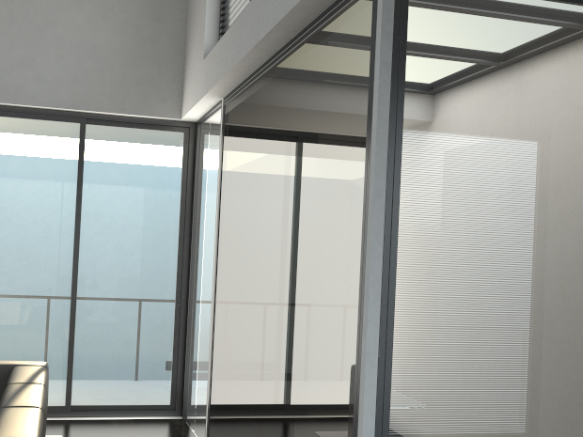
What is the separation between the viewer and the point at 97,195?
7.47 meters

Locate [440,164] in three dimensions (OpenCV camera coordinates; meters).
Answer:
(0.58, -0.21, 3.27)

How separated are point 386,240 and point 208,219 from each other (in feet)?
12.4

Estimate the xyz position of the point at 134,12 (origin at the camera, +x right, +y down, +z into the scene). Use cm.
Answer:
(-139, -183, 748)

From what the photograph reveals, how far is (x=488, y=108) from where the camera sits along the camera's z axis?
3327 mm

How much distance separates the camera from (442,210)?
326 centimetres

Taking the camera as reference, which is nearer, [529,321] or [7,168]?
[529,321]

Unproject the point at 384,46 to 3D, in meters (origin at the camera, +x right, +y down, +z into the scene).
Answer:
(0.36, -0.66, 3.21)

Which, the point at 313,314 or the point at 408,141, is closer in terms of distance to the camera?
the point at 408,141

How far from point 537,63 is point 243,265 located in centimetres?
258

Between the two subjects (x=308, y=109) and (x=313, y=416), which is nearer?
(x=313, y=416)

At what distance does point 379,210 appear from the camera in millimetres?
3189

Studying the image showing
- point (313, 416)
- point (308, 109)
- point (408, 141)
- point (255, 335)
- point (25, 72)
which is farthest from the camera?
point (25, 72)

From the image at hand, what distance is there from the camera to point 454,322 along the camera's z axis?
327 centimetres

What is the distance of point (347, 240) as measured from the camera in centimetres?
346

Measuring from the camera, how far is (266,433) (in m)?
4.57

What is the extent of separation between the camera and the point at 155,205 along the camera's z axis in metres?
7.61

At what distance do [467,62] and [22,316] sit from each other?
5194mm

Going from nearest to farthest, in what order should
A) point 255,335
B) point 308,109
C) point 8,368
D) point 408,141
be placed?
point 408,141, point 308,109, point 255,335, point 8,368

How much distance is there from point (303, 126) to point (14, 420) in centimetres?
203

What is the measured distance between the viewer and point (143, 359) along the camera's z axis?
755 cm

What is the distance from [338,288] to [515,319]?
0.73 m

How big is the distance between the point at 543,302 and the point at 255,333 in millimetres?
2042
